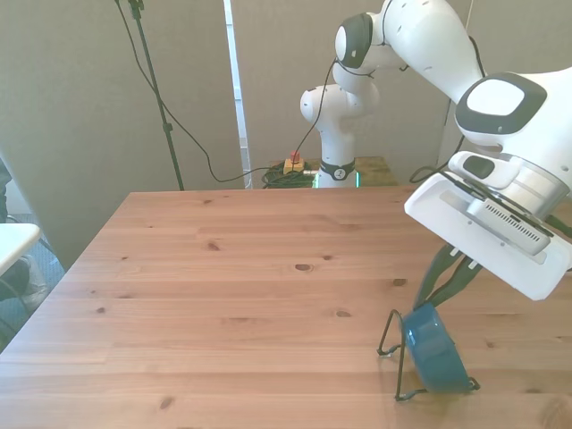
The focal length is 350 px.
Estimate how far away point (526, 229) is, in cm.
41.3
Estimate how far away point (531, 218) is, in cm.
41.3
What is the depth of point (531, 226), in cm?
41.2
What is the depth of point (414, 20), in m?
0.583
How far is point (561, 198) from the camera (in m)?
0.392
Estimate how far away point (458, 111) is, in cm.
47.5
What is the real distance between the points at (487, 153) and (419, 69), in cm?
21.5
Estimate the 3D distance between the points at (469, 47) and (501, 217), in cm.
32.5
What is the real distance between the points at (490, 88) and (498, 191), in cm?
13.9
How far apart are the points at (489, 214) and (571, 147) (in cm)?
10.6
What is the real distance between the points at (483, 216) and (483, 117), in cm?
12.4
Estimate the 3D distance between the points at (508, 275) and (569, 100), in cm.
20.7
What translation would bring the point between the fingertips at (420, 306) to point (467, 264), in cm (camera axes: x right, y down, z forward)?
4.8, -6.0, -3.1
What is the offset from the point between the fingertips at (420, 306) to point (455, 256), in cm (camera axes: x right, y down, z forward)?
3.4, -7.1, -2.7
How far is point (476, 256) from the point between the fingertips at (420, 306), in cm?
9.9
